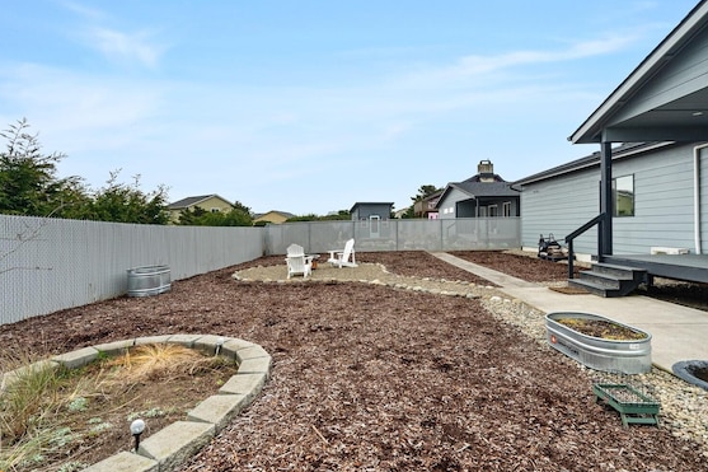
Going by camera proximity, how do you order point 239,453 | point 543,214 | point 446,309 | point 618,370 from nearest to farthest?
point 239,453 → point 618,370 → point 446,309 → point 543,214

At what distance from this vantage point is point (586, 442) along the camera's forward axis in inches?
79.4

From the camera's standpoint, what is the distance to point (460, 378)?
2.86 meters

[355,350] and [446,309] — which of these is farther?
[446,309]

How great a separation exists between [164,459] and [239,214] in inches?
589

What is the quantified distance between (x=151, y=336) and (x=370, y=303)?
2952mm

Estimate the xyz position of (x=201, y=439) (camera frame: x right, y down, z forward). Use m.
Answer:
(-0.79, 1.05, 1.91)

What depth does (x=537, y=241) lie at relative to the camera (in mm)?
14052

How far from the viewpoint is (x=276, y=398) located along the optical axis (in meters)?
2.50

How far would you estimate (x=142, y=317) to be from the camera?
5.08 meters

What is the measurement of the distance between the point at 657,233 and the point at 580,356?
686cm

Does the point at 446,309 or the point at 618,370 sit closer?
the point at 618,370

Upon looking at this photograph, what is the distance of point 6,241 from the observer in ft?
15.4

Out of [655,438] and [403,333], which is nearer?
[655,438]

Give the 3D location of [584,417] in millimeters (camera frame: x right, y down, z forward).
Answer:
(1425, 1124, 2283)

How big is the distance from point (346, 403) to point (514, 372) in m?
1.47

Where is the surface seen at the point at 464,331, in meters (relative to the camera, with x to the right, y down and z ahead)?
(1.24, 1.07, 4.12)

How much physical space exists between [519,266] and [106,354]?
9797 millimetres

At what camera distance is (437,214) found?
102ft

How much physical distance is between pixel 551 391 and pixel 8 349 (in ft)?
16.4

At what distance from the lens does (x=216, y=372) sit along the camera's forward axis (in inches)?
119

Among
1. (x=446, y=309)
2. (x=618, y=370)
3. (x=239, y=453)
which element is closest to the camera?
(x=239, y=453)

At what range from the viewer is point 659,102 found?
5.41 metres
